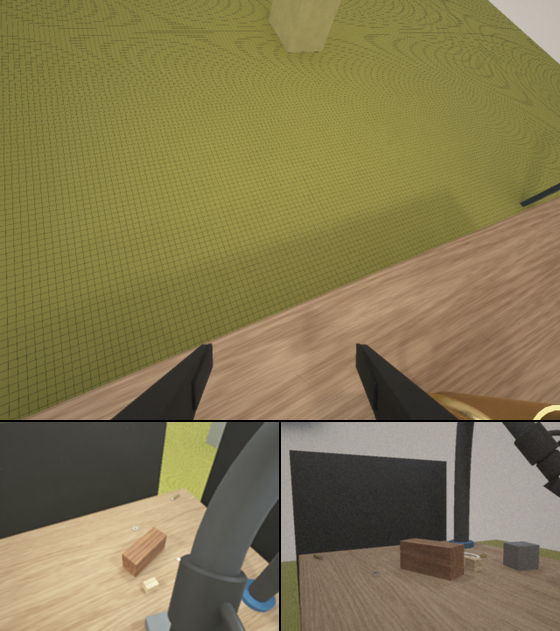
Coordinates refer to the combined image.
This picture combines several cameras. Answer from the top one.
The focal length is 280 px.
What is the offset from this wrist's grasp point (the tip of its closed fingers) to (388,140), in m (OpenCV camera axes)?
(0.713, -0.525, 1.725)

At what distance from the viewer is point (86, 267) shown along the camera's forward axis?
1081mm

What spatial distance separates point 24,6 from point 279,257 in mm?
2109

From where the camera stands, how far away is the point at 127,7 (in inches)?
73.69

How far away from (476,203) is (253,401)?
1.979m

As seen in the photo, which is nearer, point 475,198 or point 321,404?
point 321,404

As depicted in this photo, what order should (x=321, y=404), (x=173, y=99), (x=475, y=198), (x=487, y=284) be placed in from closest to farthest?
(x=321, y=404)
(x=487, y=284)
(x=173, y=99)
(x=475, y=198)

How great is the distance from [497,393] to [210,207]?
1.186 metres

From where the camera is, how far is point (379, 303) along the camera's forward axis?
0.323 m

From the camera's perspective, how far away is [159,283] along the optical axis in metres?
1.115

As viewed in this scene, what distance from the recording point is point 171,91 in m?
1.610

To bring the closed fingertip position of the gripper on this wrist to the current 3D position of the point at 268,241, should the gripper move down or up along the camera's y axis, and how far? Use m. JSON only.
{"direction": "down", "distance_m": 0.081}

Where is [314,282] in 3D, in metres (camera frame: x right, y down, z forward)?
(0.153, 0.331, 1.265)

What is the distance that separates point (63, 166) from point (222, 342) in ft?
4.522

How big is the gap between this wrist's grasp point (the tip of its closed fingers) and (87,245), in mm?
1263

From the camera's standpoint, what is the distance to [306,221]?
55.56 inches

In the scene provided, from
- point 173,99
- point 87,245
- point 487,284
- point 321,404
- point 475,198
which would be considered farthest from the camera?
point 475,198

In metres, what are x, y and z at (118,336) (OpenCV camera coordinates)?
(-0.579, 0.453, 1.002)

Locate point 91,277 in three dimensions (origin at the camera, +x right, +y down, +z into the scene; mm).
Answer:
(-722, 256, 1071)

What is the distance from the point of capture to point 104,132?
138.1 centimetres

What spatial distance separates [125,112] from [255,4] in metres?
1.530

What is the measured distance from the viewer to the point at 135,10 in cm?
187.6

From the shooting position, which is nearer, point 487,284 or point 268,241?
point 487,284

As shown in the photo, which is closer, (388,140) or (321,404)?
(321,404)

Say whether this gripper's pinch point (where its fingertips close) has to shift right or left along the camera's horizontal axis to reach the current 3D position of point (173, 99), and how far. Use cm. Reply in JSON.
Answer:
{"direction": "left", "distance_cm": 60.5}

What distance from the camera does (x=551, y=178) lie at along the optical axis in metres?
2.074

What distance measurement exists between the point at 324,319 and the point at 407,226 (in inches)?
55.61
